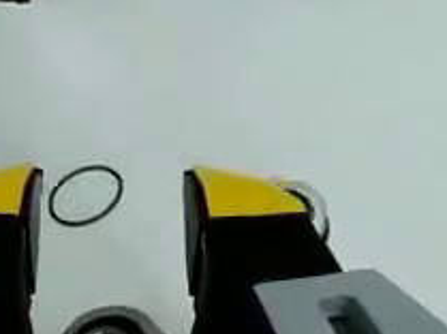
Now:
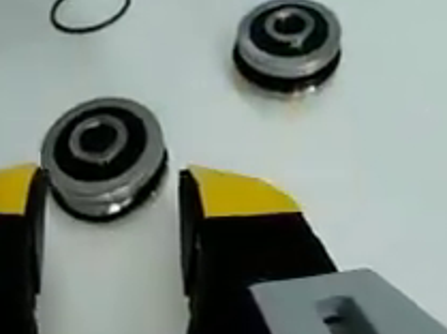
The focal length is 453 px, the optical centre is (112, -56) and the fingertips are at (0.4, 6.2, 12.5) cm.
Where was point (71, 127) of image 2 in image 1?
out of view
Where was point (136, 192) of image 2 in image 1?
out of view
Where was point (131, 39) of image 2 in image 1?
[126, 225]
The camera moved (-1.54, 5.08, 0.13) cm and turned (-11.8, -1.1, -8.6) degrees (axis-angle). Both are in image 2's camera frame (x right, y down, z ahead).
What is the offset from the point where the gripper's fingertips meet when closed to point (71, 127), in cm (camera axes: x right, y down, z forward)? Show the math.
In image 1: out of view, so can't triangulate
Depth by eye ≈ 14.6 cm
Right of the camera ≈ -1.4 cm
Down from the camera ≈ 6.3 cm
From the fingertips = (right, down, depth) - fingertips = (-1.4, 6.3, 14.6) - (0.4, 6.2, 12.5) = (-1.8, 0.1, 2.1) cm
Between the fingers? no
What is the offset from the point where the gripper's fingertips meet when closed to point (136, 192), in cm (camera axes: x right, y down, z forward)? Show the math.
In image 1: out of view, so can't triangulate
Depth by eye ≈ 12.2 cm
Right of the camera ≈ 0.7 cm
Down from the camera ≈ 7.5 cm
From the fingertips = (right, down, depth) - fingertips = (0.7, 7.5, 12.2) - (0.4, 6.2, 12.5) = (0.3, 1.3, -0.3) cm
Between the fingers? maybe
